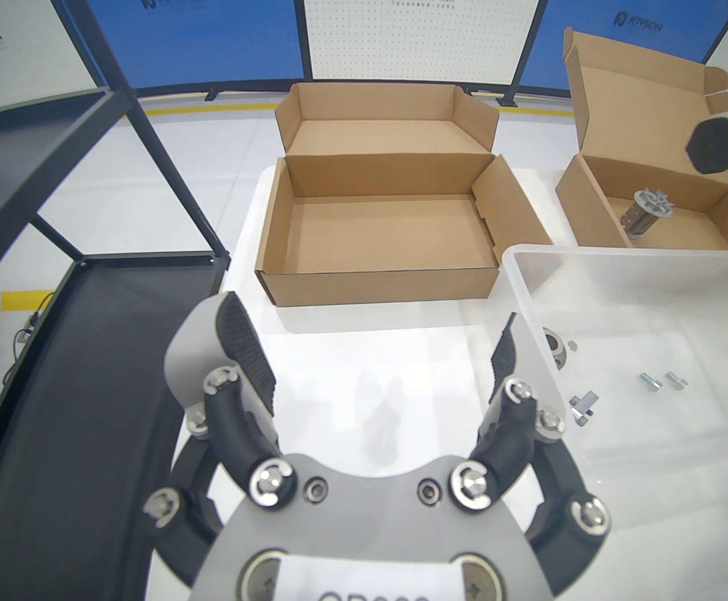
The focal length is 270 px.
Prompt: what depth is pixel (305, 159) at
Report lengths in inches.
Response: 14.6 inches.

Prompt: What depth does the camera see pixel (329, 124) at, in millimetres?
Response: 488 millimetres.

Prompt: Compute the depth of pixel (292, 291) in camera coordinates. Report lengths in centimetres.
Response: 29.3 centimetres.

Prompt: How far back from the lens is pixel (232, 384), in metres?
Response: 0.083 metres.

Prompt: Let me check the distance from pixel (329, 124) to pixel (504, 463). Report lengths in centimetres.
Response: 56.6 centimetres.

